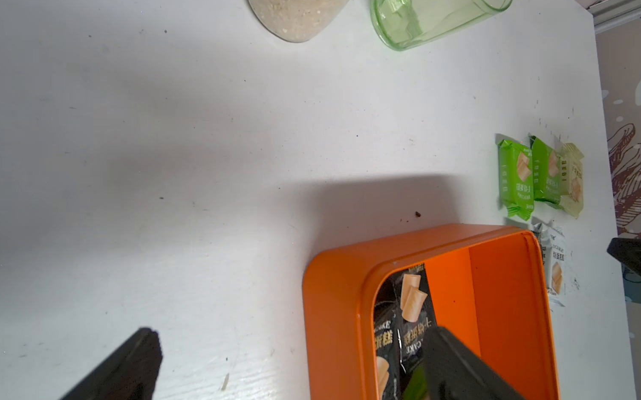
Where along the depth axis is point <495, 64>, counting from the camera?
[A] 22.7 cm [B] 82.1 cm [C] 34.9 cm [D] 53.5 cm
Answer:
[C]
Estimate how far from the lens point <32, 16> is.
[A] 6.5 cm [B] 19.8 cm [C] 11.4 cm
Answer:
[C]
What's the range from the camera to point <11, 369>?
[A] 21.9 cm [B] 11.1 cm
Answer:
[B]
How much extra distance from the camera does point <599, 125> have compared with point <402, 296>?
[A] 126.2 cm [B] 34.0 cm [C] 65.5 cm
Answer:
[B]
